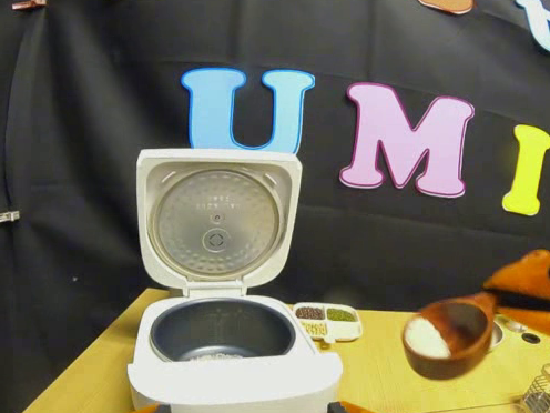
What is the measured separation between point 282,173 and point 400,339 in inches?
20.46

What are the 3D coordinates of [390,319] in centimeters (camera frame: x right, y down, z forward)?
(30.1, 31.6, 82.7)

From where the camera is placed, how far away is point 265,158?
19.50 inches

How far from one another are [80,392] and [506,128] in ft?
3.977

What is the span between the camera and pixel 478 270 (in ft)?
2.937

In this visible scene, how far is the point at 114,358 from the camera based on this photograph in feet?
1.833

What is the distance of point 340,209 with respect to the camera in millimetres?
911

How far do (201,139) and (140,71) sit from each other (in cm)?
27.5

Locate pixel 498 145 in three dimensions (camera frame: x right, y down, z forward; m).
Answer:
(0.626, -0.211, 0.842)

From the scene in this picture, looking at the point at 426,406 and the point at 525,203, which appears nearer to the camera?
the point at 426,406

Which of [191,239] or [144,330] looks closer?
[144,330]

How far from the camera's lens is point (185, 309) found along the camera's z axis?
526 millimetres

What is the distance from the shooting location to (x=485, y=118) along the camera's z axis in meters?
0.835

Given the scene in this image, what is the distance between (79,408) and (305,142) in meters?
0.815

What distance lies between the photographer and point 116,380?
1.602 feet

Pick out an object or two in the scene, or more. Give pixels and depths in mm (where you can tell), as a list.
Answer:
- dark inner pot (222, 343): 568 mm
- wire chopstick holder (546, 394)
- rice cooker (235, 391): 291 mm

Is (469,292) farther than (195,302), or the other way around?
(469,292)

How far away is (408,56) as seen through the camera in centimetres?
83.0
